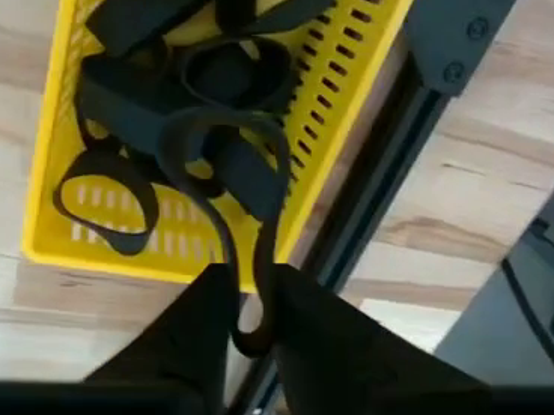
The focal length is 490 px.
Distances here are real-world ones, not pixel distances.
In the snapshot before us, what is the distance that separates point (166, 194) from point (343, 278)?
0.391 ft

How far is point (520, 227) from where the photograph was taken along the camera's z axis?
0.34 m

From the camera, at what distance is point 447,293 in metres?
0.36

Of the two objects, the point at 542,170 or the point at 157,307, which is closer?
the point at 157,307

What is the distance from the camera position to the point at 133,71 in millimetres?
179

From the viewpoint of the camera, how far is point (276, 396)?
0.34 m

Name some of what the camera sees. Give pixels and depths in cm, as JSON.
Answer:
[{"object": "small yellow basket", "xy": [185, 253], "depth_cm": 22.3}]

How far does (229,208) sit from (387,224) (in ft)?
0.35

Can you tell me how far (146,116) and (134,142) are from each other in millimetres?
14

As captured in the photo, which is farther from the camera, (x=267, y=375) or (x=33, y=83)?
(x=267, y=375)

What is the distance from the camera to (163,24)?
0.17 meters

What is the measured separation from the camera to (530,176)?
0.32 meters

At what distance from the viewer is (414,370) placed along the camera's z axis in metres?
0.06

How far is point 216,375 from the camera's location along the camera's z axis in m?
0.07

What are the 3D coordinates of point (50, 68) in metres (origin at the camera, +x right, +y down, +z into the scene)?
(-0.074, -0.046, 0.151)

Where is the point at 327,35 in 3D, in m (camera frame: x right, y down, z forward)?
(0.020, -0.072, 0.207)

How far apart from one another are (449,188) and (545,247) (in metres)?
1.39

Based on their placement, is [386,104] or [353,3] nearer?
[353,3]
